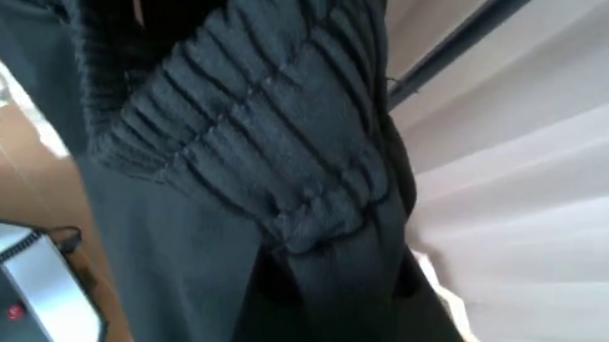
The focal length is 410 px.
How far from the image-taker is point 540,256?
89.3cm

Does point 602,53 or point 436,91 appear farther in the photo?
point 436,91

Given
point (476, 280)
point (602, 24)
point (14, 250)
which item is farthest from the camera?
point (476, 280)

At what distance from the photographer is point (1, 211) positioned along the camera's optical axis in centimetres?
99.5

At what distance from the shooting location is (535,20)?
0.646 metres

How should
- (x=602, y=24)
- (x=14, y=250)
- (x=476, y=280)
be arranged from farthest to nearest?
(x=476, y=280) > (x=14, y=250) > (x=602, y=24)

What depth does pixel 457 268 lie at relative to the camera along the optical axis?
1.157 m

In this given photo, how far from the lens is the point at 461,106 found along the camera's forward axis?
85.6 cm

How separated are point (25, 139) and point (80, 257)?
359mm

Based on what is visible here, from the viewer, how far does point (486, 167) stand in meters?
0.885

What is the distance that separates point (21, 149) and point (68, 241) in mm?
369

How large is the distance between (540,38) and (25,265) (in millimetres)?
1051

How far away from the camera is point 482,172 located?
2.956 ft

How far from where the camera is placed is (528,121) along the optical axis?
74.7cm

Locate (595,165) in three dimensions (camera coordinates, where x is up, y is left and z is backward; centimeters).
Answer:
(0.9, -50.0, -69.2)

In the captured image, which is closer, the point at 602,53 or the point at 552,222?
the point at 602,53

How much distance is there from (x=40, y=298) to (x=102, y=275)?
9.64 inches

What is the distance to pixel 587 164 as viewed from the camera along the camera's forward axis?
0.703 meters

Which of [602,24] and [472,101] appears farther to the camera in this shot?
[472,101]

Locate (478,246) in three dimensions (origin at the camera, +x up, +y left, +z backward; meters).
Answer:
(-0.196, -0.451, -1.038)

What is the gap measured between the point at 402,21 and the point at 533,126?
0.334m

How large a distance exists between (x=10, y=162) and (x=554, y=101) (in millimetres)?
1259

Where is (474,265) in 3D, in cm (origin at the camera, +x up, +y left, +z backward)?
(-25.7, -46.4, -108.6)
